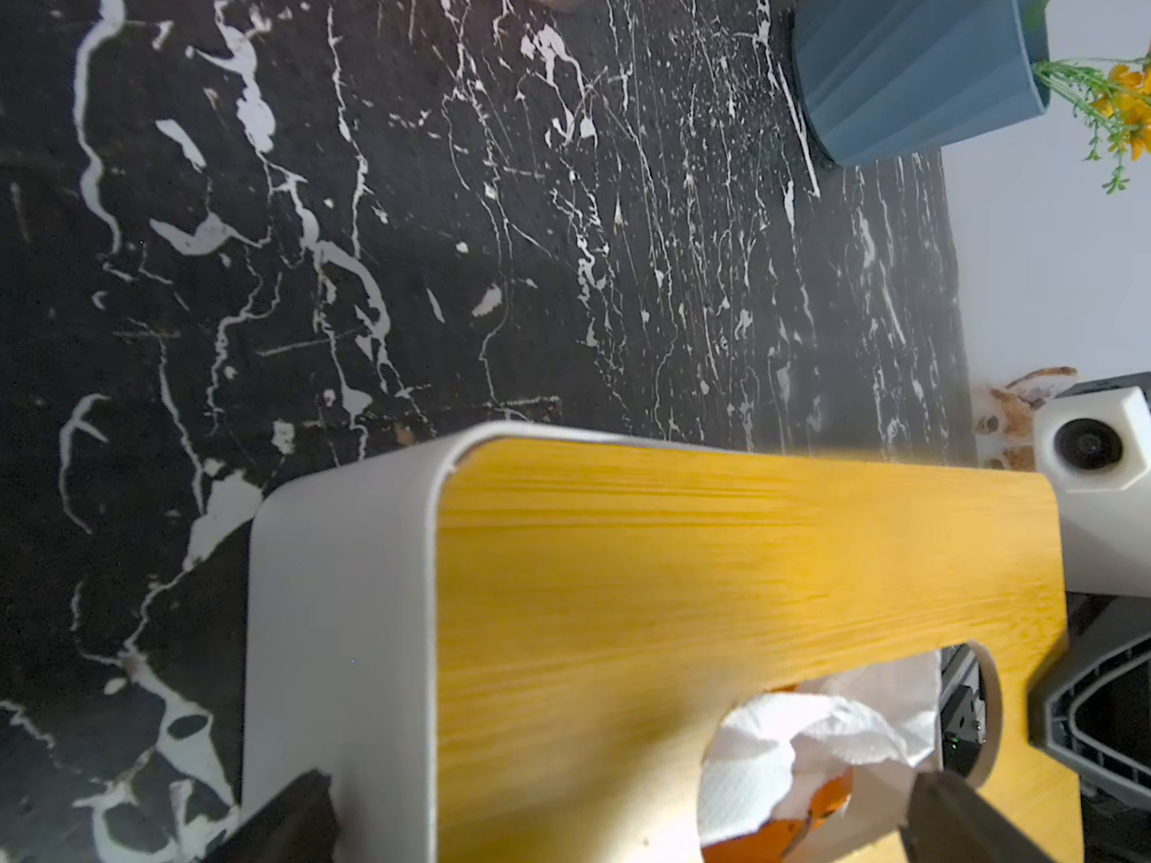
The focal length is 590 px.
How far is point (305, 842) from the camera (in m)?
0.085
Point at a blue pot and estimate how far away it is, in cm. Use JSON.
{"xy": [912, 49], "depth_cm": 32.8}
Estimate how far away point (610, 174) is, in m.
0.244
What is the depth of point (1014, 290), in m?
0.640
